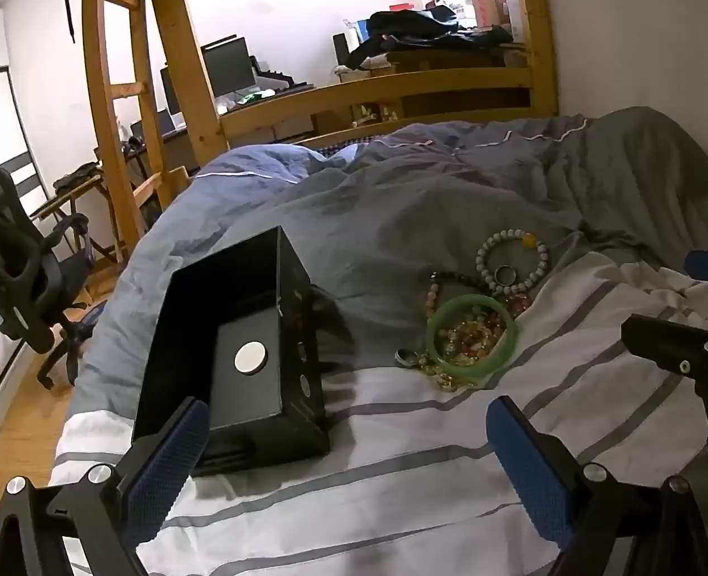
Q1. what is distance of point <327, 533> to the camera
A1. Estimated at 14.7 cm.

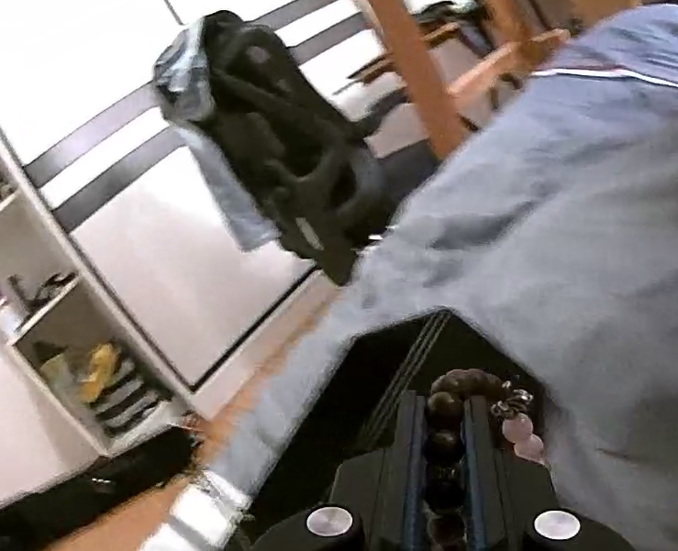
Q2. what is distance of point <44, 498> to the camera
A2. Estimated at 15.2 cm.

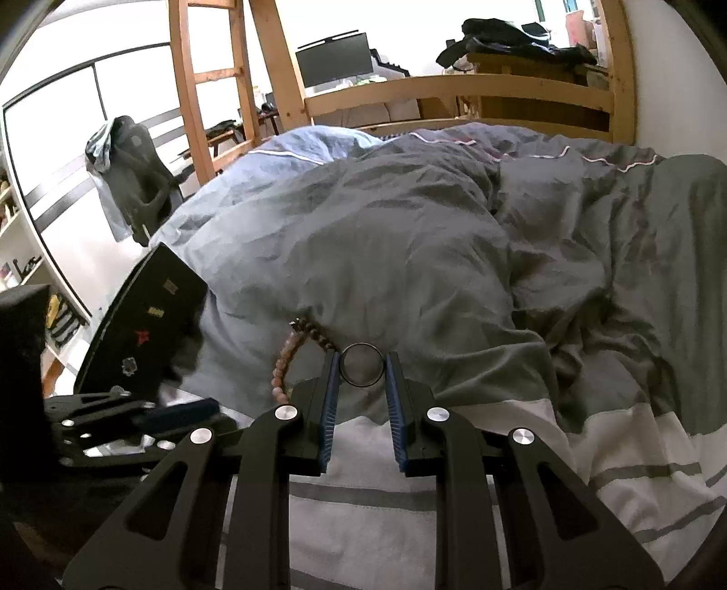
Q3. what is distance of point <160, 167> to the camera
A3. Estimated at 102.1 cm.

